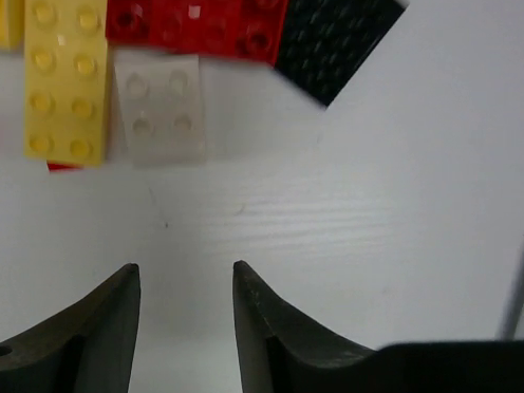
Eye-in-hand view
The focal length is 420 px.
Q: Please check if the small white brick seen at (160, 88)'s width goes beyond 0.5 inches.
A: yes
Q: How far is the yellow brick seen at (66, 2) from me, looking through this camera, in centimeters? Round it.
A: 15 centimeters
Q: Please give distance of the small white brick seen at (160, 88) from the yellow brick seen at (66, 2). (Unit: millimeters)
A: 44 millimeters
